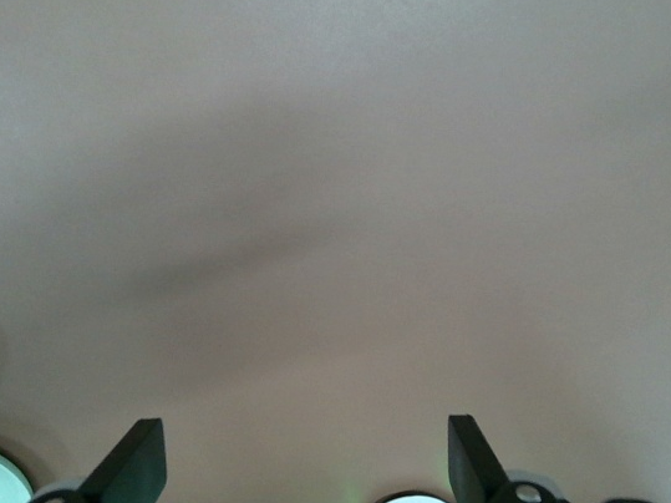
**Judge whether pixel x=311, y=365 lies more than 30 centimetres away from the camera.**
yes

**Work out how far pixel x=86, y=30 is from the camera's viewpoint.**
about 44.0 centimetres

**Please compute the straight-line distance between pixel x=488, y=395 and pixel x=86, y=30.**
about 61.1 centimetres

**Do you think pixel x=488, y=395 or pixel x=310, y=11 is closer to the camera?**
pixel x=310, y=11

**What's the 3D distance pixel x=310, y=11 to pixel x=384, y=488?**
about 61.5 centimetres

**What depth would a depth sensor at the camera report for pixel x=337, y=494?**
about 68.2 centimetres

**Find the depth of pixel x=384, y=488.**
about 68.2 centimetres

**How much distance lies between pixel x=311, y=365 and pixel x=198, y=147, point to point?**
about 28.9 centimetres

